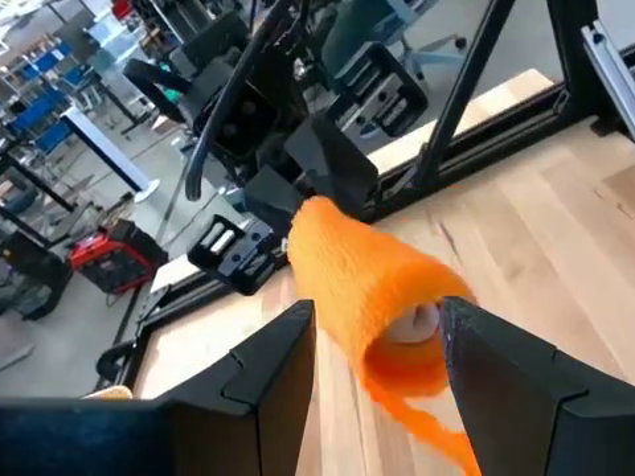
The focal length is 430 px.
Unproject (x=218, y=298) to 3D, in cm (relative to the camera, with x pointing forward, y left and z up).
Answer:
(68.7, 15.5, -9.5)

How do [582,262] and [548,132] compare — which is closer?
[582,262]

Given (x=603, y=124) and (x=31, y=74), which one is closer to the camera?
(x=603, y=124)

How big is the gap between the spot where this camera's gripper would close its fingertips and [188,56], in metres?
0.25

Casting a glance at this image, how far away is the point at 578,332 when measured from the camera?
1.142 ft

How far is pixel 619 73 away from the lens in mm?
434

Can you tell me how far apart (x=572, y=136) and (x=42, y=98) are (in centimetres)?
502.9

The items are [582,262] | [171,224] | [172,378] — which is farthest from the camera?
[171,224]

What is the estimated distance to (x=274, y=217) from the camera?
261mm

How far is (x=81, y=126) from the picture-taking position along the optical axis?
11.909 feet

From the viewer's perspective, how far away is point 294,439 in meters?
0.07

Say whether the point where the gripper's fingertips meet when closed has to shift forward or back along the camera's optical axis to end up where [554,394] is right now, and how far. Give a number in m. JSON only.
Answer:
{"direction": "back", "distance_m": 0.051}

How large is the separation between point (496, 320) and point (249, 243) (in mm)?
219

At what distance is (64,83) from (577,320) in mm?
5137

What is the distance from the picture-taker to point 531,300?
39.2cm

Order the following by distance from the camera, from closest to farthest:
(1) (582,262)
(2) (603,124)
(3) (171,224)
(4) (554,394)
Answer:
(4) (554,394), (1) (582,262), (2) (603,124), (3) (171,224)

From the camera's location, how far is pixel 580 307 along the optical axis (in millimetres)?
361

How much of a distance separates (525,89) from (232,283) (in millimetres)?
533

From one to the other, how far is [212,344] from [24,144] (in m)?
4.50

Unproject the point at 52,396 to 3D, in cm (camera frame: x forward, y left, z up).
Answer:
(250.3, 150.8, -90.2)

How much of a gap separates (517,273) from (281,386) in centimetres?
41.2

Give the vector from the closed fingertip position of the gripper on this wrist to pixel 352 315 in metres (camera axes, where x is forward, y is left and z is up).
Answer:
(0.027, 0.005, -0.005)

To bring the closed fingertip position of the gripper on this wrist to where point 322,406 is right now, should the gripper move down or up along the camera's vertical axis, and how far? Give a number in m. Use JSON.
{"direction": "down", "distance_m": 0.155}

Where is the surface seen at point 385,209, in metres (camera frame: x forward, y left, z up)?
(0.588, -0.095, 0.039)

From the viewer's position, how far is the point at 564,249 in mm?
408

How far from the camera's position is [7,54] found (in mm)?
4118

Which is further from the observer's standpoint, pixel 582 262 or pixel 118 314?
pixel 118 314
